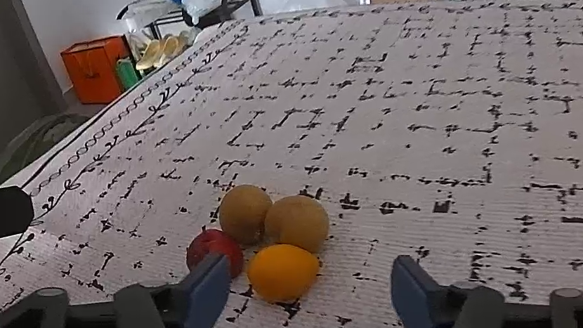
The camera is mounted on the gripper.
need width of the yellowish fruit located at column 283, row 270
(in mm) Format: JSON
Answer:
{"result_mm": 26}
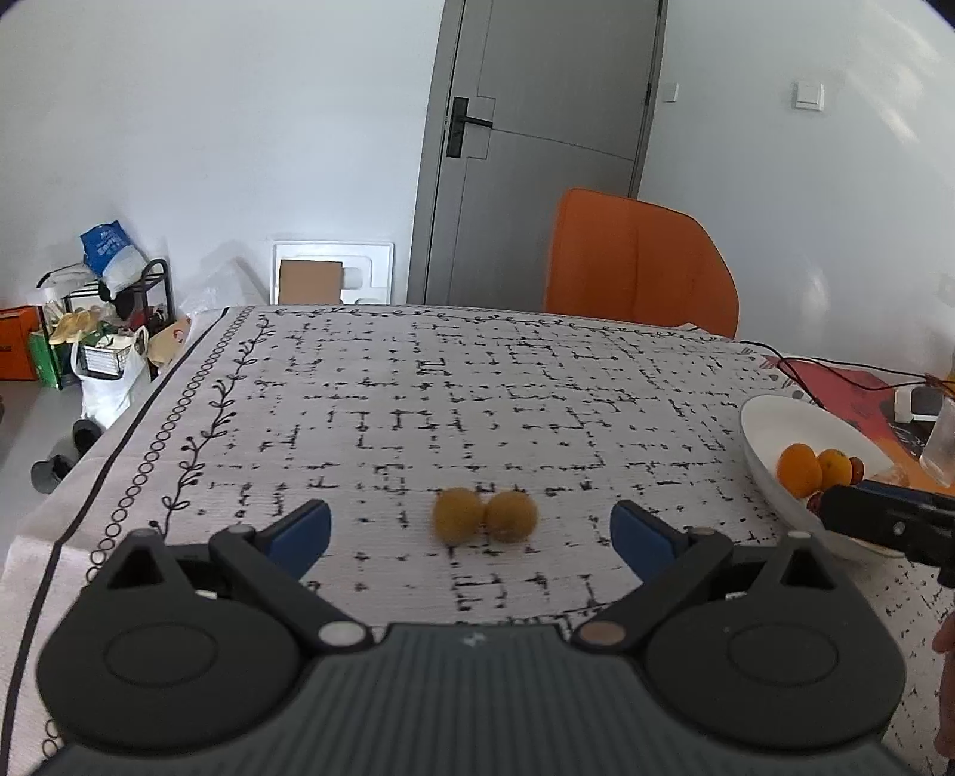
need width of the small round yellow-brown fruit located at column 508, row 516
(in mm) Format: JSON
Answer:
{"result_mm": 27}
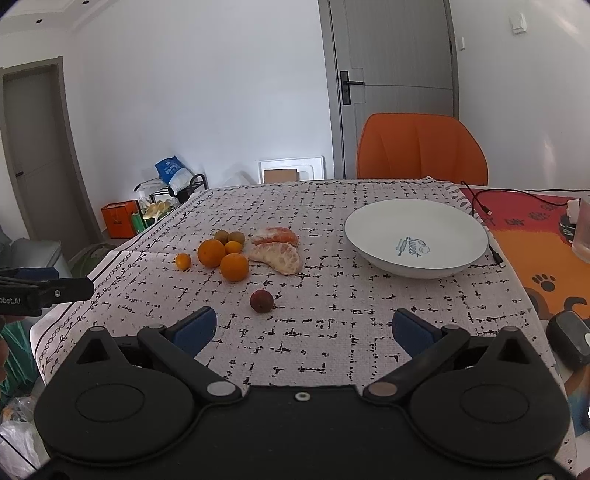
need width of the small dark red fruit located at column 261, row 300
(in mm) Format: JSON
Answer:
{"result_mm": 27}
